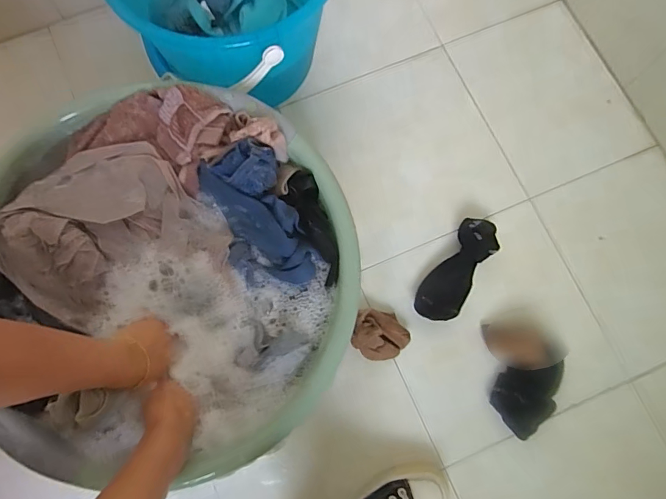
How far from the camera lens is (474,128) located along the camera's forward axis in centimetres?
75.6

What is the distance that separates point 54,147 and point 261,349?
13.53 inches

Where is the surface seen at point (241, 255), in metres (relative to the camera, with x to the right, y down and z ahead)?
(-0.100, 0.007, 0.485)

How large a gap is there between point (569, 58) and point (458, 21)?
7.91 inches

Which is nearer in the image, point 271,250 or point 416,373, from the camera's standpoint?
point 271,250

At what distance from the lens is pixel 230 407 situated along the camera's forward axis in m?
0.467

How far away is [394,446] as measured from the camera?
2.023 ft

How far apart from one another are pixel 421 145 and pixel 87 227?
50.9cm

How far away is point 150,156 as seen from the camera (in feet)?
1.609

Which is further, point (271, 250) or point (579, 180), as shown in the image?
point (579, 180)

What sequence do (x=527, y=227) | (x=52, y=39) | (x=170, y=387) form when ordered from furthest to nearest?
1. (x=52, y=39)
2. (x=527, y=227)
3. (x=170, y=387)

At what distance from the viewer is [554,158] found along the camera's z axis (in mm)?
750

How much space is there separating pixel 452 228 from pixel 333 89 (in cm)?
29.9

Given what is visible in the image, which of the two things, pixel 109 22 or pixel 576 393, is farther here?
pixel 109 22

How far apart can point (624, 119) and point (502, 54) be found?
22.7 cm

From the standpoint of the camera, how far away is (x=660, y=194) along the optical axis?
2.426ft

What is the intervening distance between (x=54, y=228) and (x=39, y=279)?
5.7 cm

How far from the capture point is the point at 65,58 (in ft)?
2.729

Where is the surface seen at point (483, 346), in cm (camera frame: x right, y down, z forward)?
(21.8, 14.2, 64.9)

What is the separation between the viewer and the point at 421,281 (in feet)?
2.195

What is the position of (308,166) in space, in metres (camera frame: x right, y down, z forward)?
(-0.029, -0.094, 0.516)

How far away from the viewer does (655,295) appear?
715 mm

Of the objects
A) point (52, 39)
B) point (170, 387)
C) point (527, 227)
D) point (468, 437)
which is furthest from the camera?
point (52, 39)
